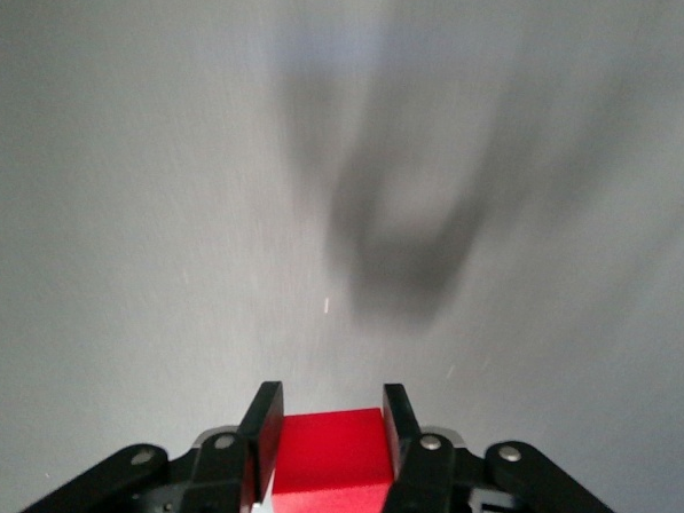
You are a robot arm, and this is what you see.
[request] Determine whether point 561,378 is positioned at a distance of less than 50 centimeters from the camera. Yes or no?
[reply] yes
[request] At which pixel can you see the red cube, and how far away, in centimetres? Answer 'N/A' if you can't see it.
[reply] 330,460, 13 centimeters
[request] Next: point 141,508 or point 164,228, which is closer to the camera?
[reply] point 141,508
